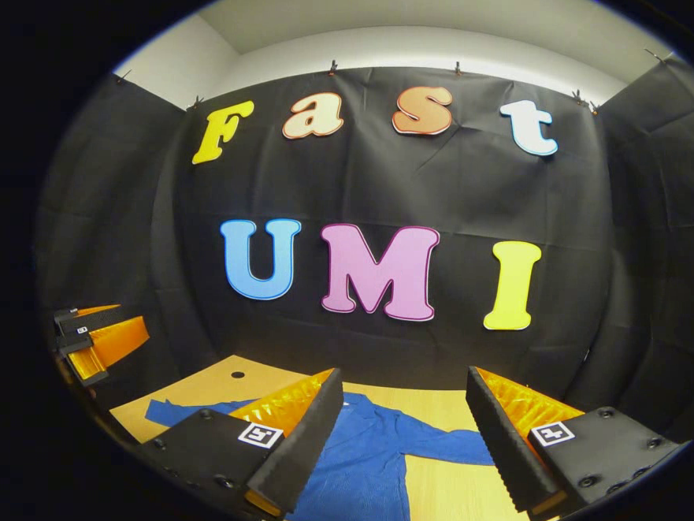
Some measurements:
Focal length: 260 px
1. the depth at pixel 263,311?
Roughly 34.6 inches from the viewpoint.
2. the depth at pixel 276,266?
Roughly 33.4 inches from the viewpoint.
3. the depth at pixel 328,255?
Roughly 31.5 inches from the viewpoint.
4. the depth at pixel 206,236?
Roughly 35.8 inches from the viewpoint.
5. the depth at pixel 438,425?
Roughly 20.3 inches from the viewpoint.
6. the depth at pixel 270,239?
Roughly 33.3 inches from the viewpoint.
